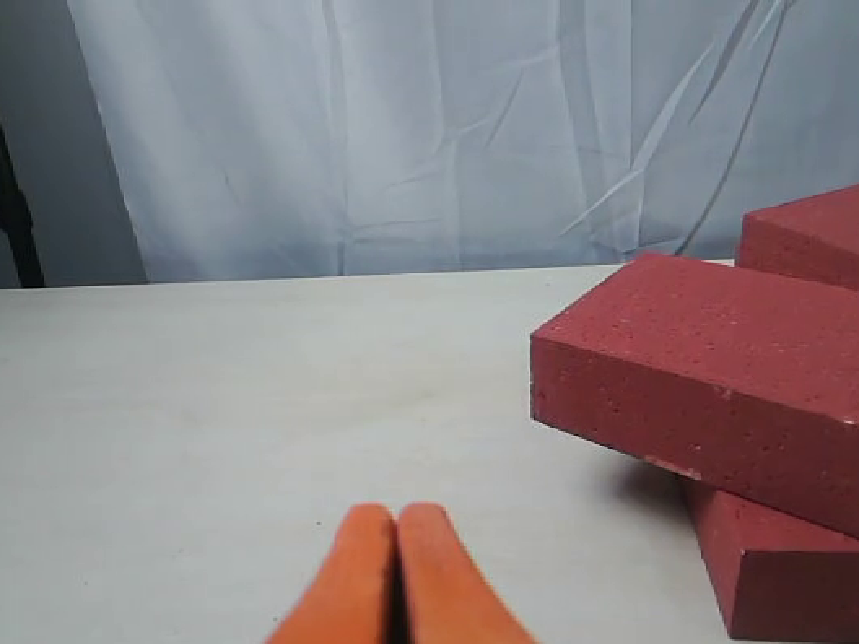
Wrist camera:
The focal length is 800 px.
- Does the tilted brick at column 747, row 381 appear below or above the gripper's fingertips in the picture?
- above
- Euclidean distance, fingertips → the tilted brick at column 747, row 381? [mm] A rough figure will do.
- 235 mm
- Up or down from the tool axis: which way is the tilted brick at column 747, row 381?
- down
